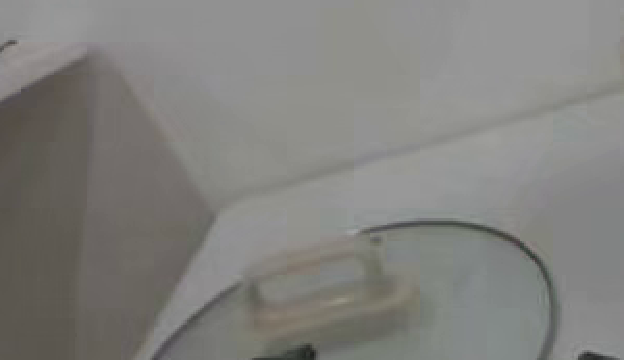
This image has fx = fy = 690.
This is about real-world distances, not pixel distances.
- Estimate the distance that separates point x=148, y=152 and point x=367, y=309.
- 40.8cm
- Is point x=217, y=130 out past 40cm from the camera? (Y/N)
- Y
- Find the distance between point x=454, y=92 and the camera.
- 66.9cm
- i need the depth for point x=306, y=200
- 67.7cm
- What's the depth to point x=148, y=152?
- 74.9cm
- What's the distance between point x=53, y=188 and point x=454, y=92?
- 43.7cm
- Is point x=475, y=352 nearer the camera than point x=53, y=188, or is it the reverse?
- point x=475, y=352
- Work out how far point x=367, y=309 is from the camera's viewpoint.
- 40.9cm
